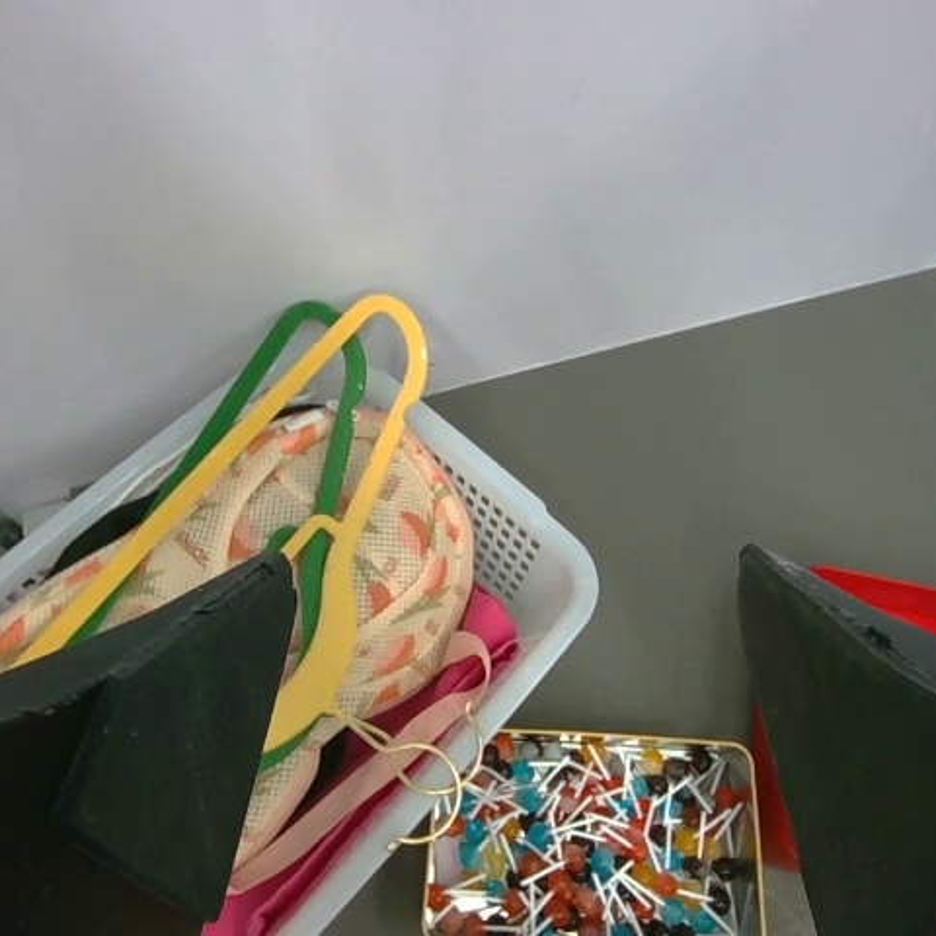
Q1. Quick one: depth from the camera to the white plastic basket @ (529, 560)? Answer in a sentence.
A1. Relative to the camera, the white plastic basket @ (529, 560) sits at a depth of 47.5 cm.

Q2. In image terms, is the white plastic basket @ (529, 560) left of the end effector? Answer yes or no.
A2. no

